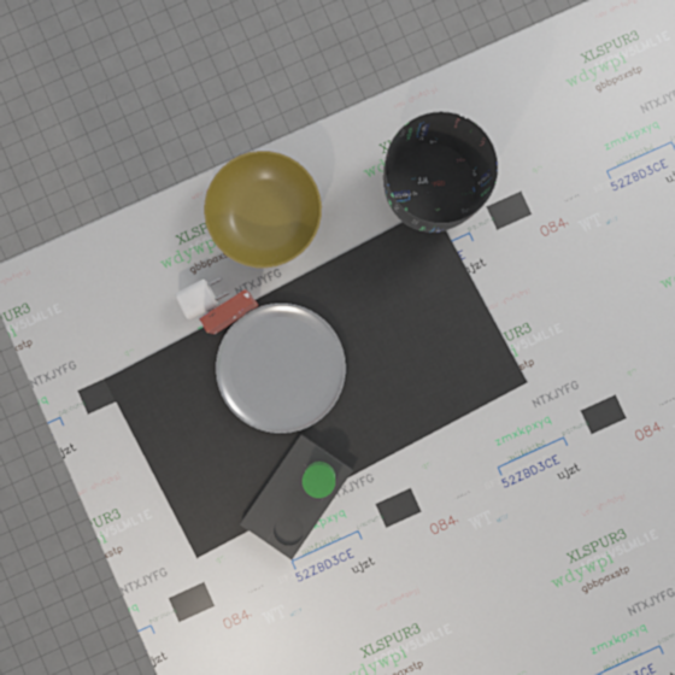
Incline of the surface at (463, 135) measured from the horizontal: 85 degrees
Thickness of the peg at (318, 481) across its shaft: 3.7 cm
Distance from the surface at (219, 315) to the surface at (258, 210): 14.2 cm
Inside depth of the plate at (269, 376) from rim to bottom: 0.8 cm
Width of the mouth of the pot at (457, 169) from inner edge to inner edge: 12.0 cm
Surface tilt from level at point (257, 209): 0 degrees
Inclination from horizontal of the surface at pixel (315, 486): 0 degrees
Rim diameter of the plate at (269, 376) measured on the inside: 14.9 cm
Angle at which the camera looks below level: 88 degrees
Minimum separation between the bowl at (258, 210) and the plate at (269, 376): 4.6 cm
